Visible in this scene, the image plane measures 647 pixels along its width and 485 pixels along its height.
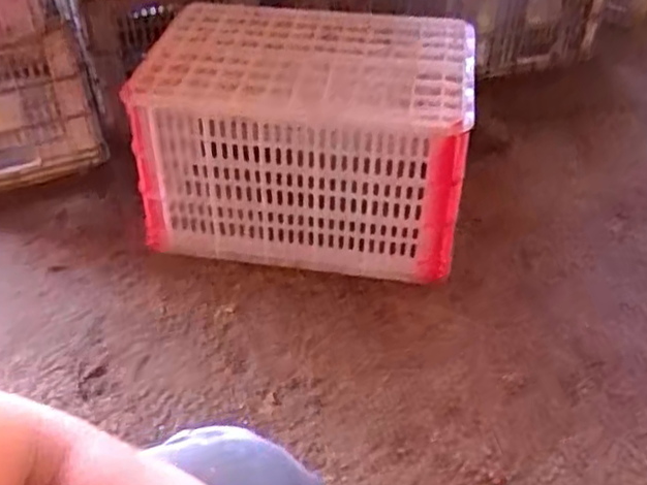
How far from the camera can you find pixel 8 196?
134.8cm

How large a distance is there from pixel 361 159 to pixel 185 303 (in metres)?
0.35

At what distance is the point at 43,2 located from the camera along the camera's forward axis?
1182 millimetres

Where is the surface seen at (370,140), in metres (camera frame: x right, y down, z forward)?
(0.066, -0.144, 1.033)

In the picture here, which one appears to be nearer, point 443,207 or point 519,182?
point 443,207

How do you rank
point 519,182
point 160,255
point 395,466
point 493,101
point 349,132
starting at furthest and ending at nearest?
point 493,101
point 519,182
point 160,255
point 349,132
point 395,466

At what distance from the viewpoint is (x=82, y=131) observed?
51.88 inches

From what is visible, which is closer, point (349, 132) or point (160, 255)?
point (349, 132)

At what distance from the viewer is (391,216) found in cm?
109.9

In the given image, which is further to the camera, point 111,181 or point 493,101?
point 493,101

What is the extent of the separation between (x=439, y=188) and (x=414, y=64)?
0.24 meters

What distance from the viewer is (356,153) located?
3.431 ft

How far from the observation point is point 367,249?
1.14 metres

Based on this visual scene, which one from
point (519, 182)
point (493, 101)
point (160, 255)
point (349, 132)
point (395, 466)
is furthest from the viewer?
point (493, 101)

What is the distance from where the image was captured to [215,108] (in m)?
1.04

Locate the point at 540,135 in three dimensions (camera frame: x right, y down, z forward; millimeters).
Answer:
(424, -210, 1441)

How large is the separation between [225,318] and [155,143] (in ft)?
0.94

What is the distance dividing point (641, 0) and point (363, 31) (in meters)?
0.94

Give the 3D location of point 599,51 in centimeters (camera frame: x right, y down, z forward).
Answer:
(64.7, -44.9, 172.3)

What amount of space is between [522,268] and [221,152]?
20.13 inches

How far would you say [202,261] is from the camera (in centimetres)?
117.4

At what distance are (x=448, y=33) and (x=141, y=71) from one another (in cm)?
49.9

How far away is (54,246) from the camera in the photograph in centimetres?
119.6
